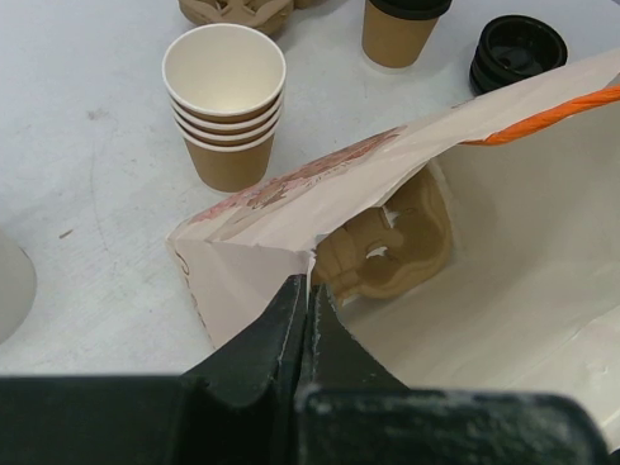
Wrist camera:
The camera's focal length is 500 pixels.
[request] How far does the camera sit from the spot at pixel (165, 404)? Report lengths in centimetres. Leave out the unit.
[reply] 3.3
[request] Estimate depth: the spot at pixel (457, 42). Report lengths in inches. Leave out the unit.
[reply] 22.7
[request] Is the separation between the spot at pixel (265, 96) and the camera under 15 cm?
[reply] nope
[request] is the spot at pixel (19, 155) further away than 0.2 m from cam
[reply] yep
